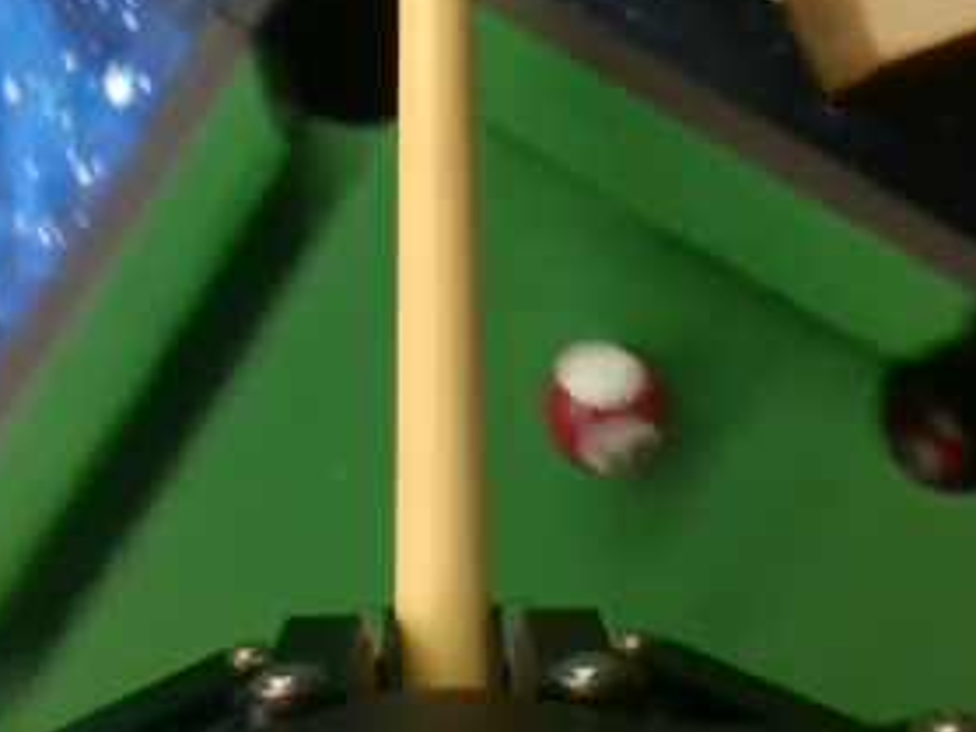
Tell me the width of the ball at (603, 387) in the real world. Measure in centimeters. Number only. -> 2.2
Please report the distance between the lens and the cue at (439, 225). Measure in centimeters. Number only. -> 18.4
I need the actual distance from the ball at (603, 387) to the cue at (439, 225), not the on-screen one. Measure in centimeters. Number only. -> 11.9
